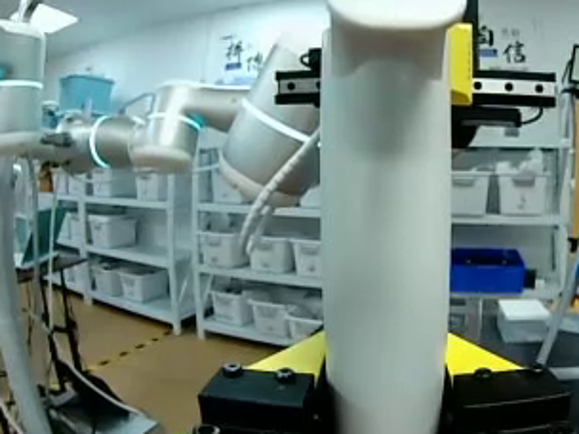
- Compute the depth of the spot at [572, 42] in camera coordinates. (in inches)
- About 81.5 inches from the camera.
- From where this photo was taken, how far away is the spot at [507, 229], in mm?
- 2381 millimeters or so.
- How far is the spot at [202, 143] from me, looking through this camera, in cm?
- Roughly 271.9 centimeters.
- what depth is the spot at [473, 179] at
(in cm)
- Roughly 187.8 centimeters from the viewpoint.
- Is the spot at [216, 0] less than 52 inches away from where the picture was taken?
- no
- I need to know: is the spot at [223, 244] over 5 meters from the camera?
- no
